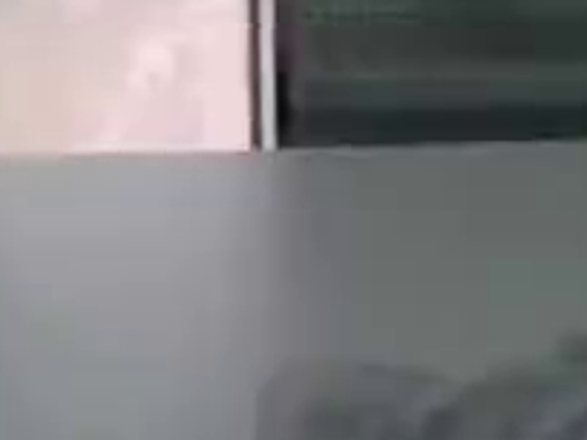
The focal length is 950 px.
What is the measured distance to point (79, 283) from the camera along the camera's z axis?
1.355ft

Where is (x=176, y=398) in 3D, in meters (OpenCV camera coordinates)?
(-0.040, 0.061, 0.318)

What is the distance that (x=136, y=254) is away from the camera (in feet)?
1.45

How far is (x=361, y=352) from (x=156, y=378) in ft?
0.25

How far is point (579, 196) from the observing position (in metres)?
0.52

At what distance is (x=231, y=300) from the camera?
0.39m

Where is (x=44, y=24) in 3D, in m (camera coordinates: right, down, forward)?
(-0.424, -0.327, 1.648)

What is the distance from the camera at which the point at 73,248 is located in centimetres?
45.0

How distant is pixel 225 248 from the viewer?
0.45 metres

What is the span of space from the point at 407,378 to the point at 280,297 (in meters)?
0.08

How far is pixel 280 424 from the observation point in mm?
302

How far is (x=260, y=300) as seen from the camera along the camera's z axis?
393mm

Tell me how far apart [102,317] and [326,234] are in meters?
0.13

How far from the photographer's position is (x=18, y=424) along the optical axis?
0.991 feet

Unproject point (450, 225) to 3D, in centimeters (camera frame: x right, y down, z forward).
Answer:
(7.7, 0.4, 47.9)

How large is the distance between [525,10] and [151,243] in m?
1.16
